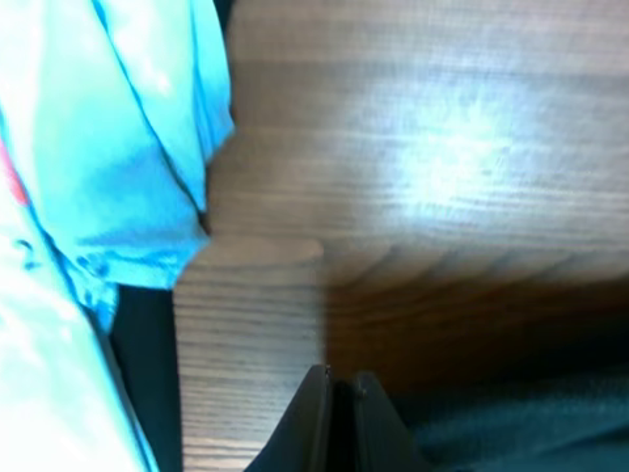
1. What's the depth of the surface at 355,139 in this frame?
209 mm.
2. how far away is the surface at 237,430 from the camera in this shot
248 mm.
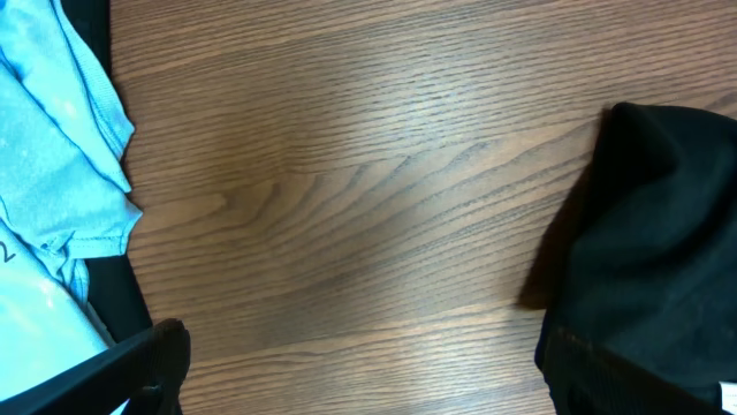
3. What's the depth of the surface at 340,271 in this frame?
273 mm.
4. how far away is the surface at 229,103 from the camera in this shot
251 mm.
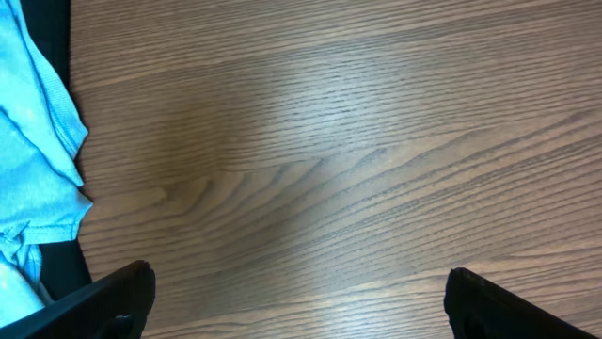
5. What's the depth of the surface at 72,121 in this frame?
226 mm.
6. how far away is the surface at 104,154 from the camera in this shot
243 mm.
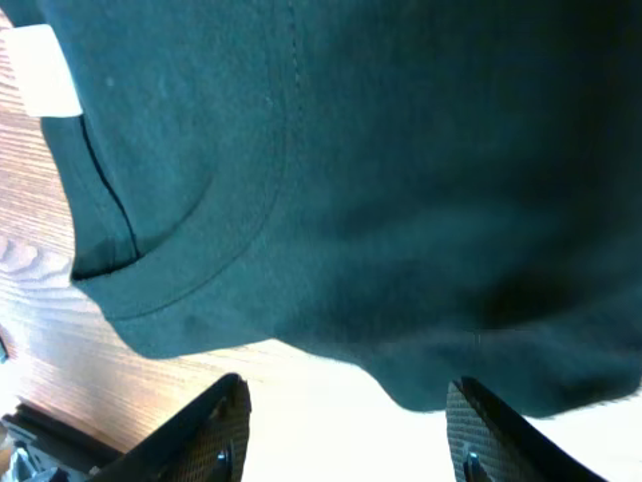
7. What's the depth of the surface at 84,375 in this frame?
352 mm.
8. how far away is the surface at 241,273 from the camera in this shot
201 mm.
